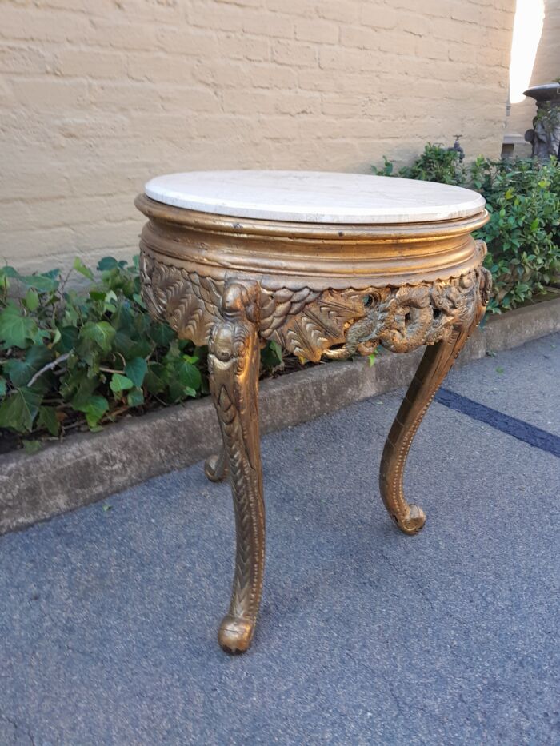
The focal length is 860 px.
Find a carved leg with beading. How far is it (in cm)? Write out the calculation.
Pixel: (238, 452)
Opposite edges: (235, 282), (245, 647)
Size in the image = sqrt((245 - 235)^2 + (647 - 282)^2) = 365 px
Actual size: about 57.6 cm
Depth = focal length * actual size / size in the image = 860 * 57.6 / 365 = 135.7 cm
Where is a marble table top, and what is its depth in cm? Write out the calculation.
Pixel: (315, 197)
Opposite edges: (145, 189), (483, 204)
Size in the image = sqrt((483 - 145)^2 + (204 - 189)^2) = 338 px
Actual size: about 52.8 cm
Depth = focal length * actual size / size in the image = 860 * 52.8 / 338 = 134.3 cm
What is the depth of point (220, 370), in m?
1.288
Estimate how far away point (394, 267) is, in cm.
129.0
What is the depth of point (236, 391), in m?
1.300
